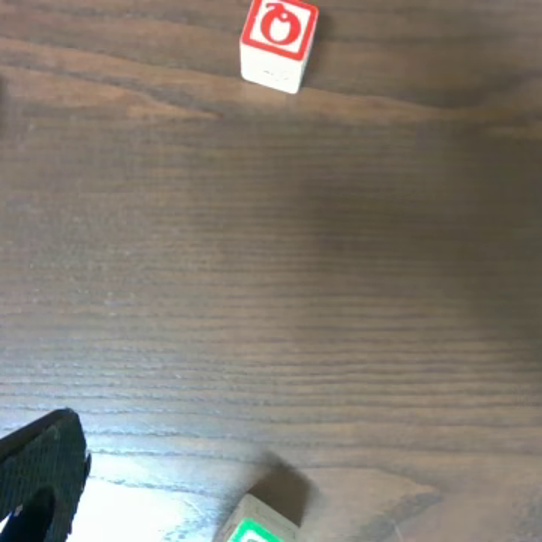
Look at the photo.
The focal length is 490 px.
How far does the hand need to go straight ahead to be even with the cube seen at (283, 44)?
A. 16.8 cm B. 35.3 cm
A
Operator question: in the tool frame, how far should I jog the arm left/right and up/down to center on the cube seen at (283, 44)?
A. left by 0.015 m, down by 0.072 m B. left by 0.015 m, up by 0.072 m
B
